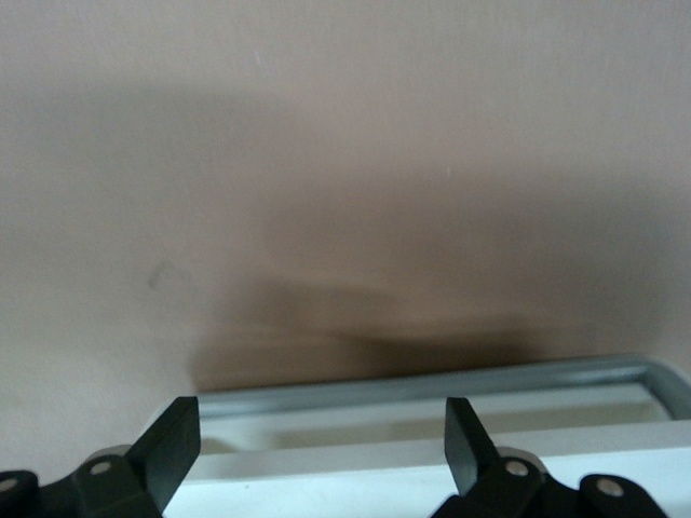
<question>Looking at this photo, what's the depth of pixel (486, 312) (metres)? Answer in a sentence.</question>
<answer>Pixel (486, 312) sits about 0.221 metres away.</answer>
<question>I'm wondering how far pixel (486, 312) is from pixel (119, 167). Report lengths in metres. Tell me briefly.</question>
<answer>0.196 metres or so.</answer>
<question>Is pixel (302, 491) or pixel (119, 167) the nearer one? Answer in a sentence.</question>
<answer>Pixel (302, 491) is closer.</answer>
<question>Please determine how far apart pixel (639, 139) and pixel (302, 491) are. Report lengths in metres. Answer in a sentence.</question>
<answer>It's about 0.207 metres.</answer>
